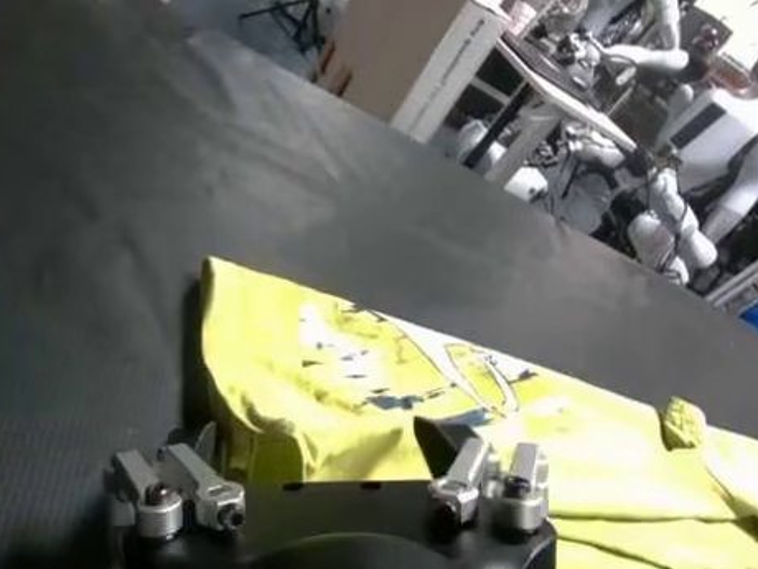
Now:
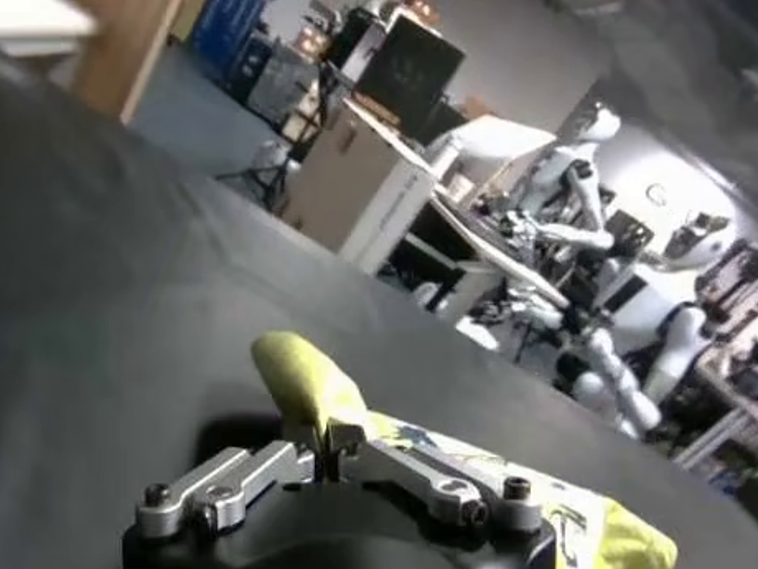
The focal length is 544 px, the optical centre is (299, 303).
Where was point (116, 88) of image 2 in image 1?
out of view
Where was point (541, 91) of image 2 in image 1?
out of view
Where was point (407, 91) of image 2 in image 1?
out of view
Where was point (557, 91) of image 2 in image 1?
out of view
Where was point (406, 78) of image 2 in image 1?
out of view
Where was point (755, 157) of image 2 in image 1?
out of view
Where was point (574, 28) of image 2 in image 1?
out of view
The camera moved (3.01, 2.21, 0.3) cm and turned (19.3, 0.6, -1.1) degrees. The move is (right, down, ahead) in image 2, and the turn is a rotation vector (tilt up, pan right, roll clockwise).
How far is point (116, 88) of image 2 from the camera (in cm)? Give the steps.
Match in image 1: out of view, so can't triangulate
Depth by eye: about 109.8 cm
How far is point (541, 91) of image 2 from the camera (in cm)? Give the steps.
Match in image 1: out of view, so can't triangulate
Depth by eye: about 540.2 cm
